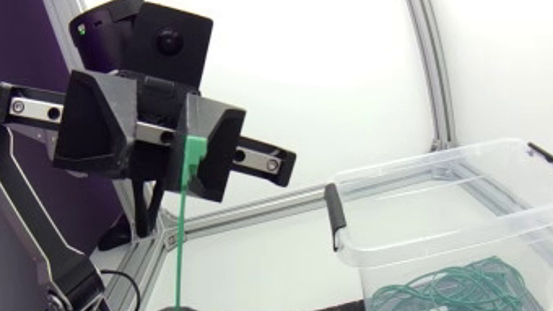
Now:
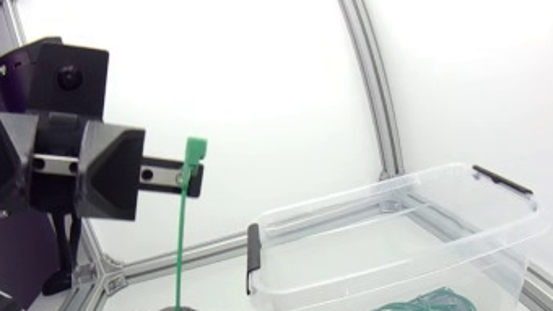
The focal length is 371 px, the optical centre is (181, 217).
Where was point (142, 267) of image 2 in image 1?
[201, 223]
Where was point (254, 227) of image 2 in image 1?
[332, 187]
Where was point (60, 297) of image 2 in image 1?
[120, 251]
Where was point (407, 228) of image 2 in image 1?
[462, 198]
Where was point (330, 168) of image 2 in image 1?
[386, 132]
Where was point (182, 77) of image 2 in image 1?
[244, 37]
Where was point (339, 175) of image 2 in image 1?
[394, 139]
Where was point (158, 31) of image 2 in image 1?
out of view
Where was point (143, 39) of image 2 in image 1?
[204, 0]
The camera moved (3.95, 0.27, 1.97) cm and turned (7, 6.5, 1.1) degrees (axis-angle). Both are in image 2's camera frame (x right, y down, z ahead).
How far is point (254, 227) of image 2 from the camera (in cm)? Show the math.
Same point in image 1: (332, 187)
Lens distortion: too large to triangulate
Estimated depth ≈ 38.2 cm
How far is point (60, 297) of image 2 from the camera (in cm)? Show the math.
Same point in image 1: (120, 251)
Lens distortion: too large to triangulate
Estimated depth ≈ 86.9 cm
